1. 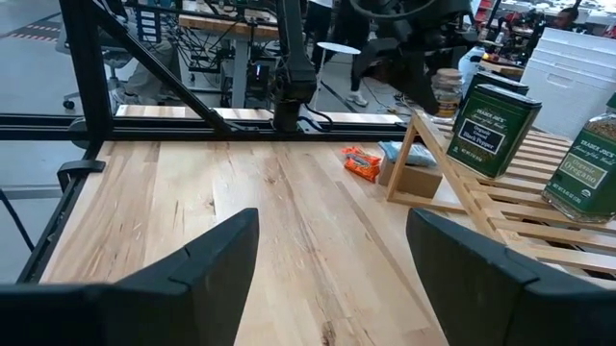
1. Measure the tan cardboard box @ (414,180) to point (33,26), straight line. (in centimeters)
531.2 cm.
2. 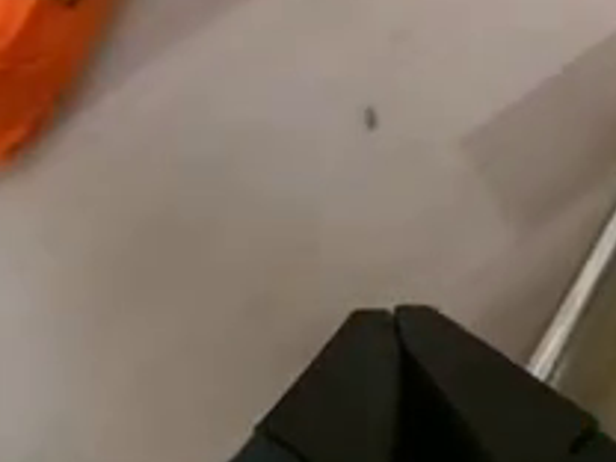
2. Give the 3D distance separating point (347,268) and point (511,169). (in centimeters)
2.5 cm.
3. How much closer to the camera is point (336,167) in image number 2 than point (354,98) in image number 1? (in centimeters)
356.2 cm.
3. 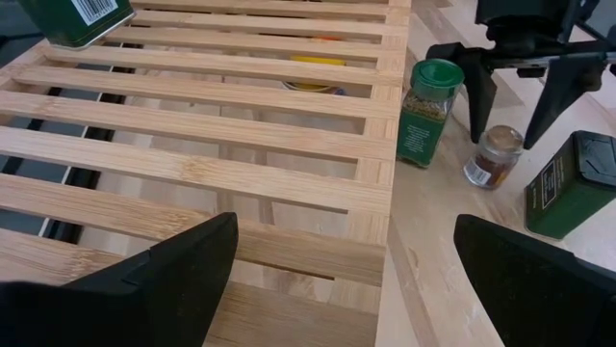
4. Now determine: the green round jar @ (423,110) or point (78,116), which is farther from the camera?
The green round jar @ (423,110).
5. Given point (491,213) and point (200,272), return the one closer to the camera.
Point (200,272).
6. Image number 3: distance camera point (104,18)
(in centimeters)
21.9 cm.
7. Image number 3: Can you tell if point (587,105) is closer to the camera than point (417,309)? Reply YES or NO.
NO.
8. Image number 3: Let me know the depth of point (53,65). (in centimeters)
21.3 cm.
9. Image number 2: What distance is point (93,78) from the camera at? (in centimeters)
11.8 cm.
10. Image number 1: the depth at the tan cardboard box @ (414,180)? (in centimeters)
56.9 cm.
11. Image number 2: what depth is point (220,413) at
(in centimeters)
11.7 cm.
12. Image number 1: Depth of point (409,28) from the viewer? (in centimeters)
38.4 cm.
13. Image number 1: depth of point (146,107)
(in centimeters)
73.8 cm.
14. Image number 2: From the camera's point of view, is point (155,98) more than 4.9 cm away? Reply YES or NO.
YES.
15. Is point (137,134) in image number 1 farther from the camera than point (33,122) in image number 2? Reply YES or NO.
YES.
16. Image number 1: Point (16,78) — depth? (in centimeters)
262.2 cm.
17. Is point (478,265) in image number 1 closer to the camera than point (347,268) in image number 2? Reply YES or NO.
YES.
